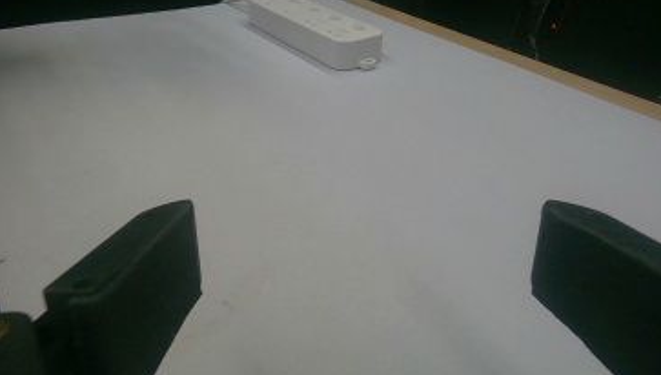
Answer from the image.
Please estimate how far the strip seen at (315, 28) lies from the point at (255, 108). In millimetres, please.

139 mm

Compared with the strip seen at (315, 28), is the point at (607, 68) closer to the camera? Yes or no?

No

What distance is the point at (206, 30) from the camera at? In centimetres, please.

49 cm

